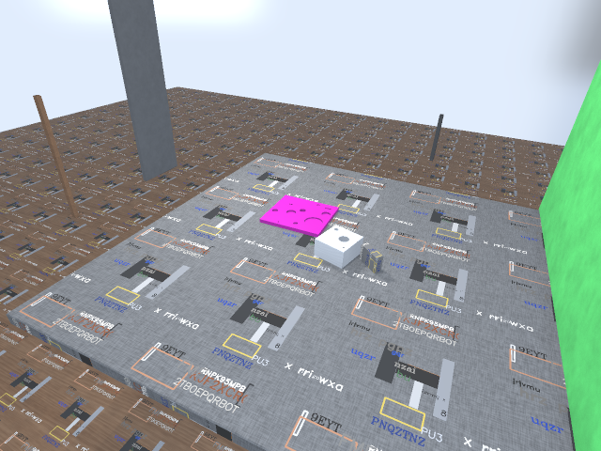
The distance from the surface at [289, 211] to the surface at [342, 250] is 29 cm.
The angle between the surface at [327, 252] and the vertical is 0°.
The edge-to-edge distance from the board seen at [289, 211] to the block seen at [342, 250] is 4 cm.
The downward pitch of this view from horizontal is 31°.
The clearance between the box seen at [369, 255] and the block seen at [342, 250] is 1 cm.
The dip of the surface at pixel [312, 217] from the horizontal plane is 6°.
